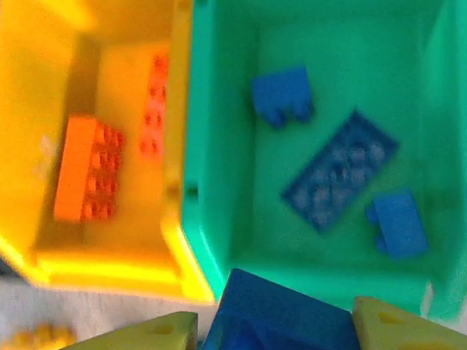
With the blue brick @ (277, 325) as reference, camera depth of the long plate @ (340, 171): farther.
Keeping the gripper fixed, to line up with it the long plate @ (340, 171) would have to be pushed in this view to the left.
